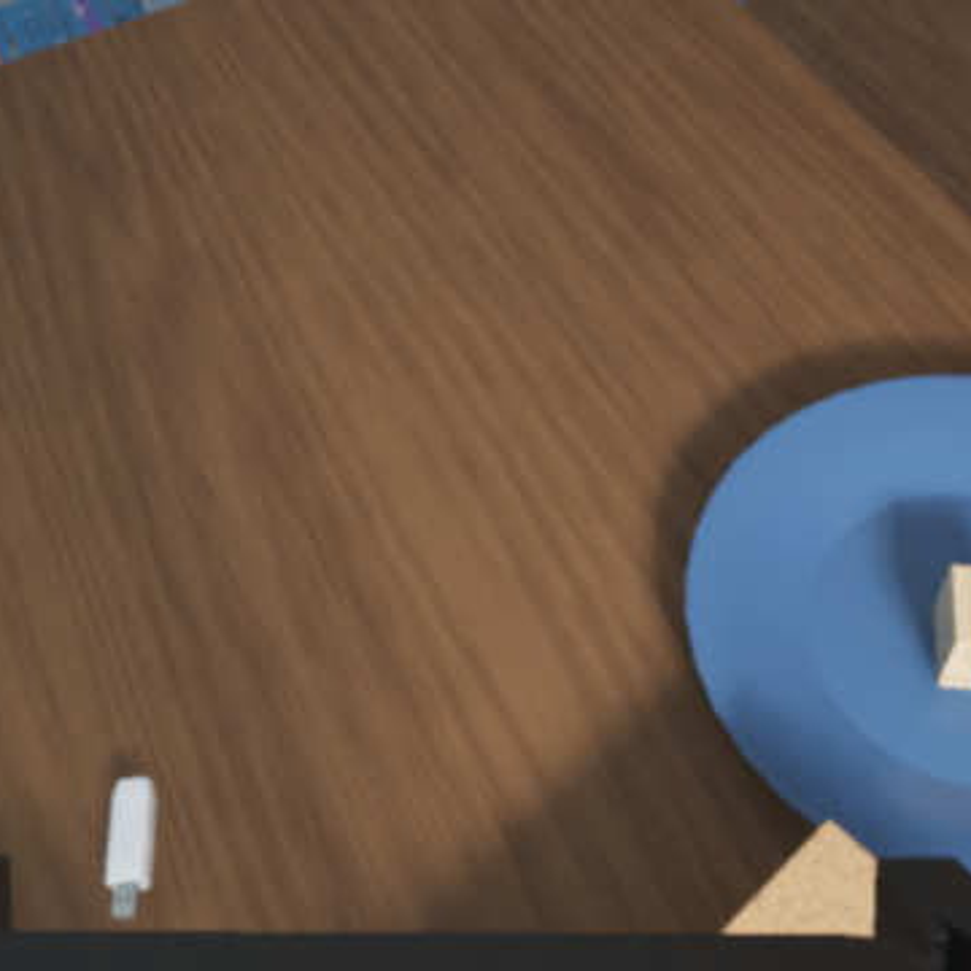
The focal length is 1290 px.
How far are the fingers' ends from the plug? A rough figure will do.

Roughly 35 cm.

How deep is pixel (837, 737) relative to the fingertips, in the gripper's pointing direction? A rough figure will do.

Pixel (837, 737) is 32 cm ahead.

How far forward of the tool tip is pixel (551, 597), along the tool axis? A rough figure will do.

38 cm along the approach axis.

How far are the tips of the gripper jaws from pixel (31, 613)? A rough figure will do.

About 44 cm straight-line.

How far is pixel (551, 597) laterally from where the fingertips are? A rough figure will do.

Roughly 2 cm right.

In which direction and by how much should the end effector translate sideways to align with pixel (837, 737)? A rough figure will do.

It comes to 13 cm right.

